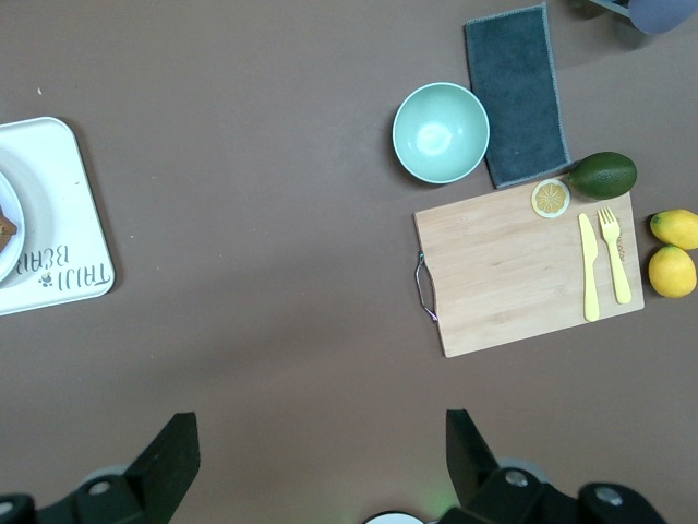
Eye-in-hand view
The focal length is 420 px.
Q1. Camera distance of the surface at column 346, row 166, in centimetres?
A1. 62.4 centimetres

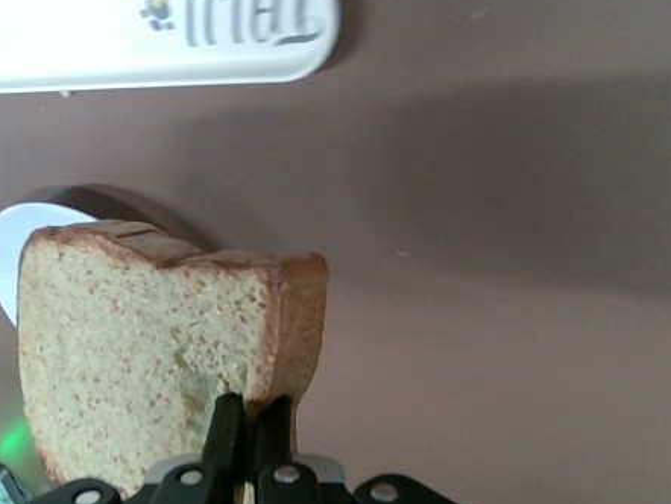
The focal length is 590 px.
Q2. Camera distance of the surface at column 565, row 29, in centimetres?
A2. 24.6 centimetres

